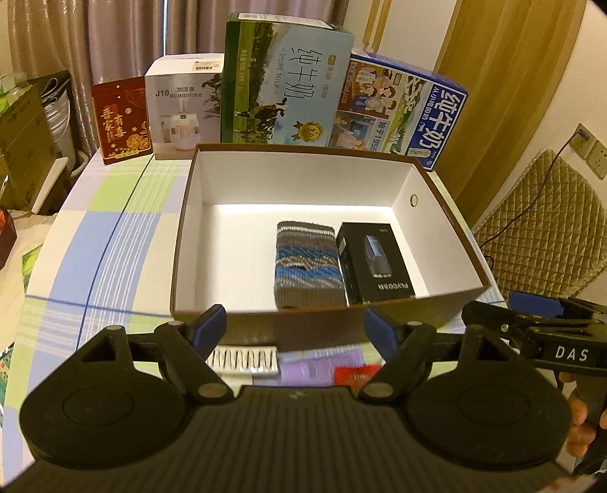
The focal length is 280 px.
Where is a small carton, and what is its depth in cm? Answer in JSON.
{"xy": [374, 262], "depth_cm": 35.9}
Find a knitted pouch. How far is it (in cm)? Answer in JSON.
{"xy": [308, 266], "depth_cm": 36.7}
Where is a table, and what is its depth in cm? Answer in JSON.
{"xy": [114, 243], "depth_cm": 36.0}
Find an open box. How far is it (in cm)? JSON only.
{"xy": [448, 243], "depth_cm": 35.0}
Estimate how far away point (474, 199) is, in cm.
88.4
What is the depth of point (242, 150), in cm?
36.8
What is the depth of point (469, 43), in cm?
44.6
